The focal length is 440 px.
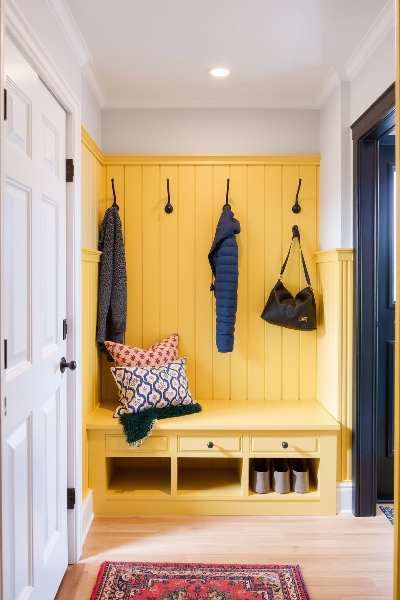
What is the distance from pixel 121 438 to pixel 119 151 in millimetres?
1829

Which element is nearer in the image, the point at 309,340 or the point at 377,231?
the point at 377,231

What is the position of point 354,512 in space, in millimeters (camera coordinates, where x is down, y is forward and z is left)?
(1227, 2545, -894)

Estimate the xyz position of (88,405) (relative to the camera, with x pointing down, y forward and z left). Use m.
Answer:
(0.61, 2.55, 0.64)

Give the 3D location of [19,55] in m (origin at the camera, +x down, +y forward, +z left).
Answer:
(-0.81, 1.45, 0.60)

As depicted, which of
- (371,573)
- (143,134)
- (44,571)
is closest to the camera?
(44,571)

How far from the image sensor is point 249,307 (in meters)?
2.97

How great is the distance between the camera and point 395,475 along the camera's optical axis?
1.03 m

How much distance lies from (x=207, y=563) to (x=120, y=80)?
2.66 m

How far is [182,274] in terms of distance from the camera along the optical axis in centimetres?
297

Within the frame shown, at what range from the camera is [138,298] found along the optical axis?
2965 millimetres

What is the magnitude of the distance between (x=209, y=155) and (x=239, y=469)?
2.04 metres

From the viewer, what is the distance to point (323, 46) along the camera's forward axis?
7.38ft

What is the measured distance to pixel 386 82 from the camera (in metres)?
2.06

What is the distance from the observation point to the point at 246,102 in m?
2.90

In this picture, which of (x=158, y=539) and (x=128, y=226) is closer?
(x=158, y=539)

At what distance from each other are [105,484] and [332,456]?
1312 mm

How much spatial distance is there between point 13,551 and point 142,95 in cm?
256

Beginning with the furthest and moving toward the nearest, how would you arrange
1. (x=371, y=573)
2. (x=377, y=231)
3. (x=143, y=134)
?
1. (x=143, y=134)
2. (x=377, y=231)
3. (x=371, y=573)

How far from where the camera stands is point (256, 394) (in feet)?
9.81

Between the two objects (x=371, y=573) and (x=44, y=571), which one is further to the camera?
(x=371, y=573)

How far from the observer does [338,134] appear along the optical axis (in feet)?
8.57

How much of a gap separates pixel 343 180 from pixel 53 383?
1937mm
